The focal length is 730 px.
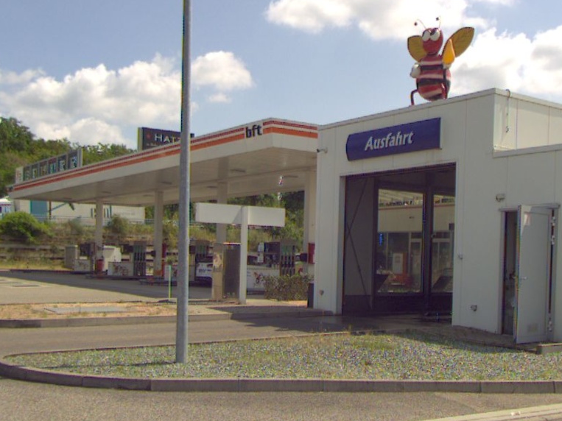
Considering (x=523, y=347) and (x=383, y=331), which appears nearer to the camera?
(x=523, y=347)

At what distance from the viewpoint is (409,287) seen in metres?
19.9

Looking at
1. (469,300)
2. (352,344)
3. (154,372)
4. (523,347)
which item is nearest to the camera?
(154,372)

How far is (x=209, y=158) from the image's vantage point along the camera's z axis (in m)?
28.4

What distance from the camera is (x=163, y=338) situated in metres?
10.6

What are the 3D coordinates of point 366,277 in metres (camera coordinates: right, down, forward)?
(2.24, 1.72, 19.04)

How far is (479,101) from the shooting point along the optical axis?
14024 millimetres

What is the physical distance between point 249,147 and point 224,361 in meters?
16.6

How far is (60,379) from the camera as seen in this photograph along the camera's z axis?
796 cm

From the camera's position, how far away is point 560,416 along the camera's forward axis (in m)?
7.39

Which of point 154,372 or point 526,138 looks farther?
point 526,138

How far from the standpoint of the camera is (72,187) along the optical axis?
43.2 m

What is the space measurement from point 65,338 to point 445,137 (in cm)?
821

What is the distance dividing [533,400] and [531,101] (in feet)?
25.8

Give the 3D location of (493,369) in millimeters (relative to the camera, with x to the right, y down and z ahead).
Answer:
(2735, 1973, 9286)

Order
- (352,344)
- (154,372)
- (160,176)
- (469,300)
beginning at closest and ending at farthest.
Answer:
(154,372) < (352,344) < (469,300) < (160,176)

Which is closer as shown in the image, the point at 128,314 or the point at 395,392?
the point at 395,392

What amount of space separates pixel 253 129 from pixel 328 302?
7317mm

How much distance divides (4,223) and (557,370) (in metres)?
49.3

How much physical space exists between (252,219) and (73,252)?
37.1 meters

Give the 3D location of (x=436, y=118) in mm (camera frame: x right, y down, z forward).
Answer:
(3126, -1783, 14877)

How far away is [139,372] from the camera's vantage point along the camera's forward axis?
26.4 feet

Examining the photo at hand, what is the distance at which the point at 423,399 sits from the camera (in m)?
8.02
